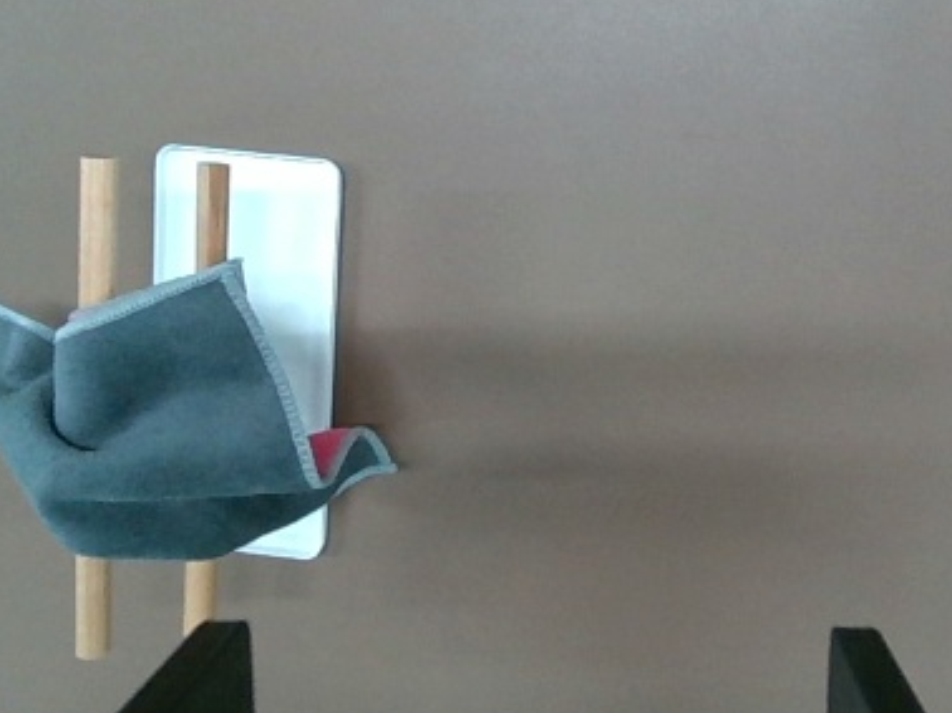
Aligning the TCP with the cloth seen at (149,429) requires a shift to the left.
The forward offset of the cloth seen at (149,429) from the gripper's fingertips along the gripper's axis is 27.8 centimeters.
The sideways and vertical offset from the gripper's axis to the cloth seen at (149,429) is 20.0 centimeters left and 3.3 centimeters down.
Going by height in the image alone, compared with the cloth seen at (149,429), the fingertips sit lower.
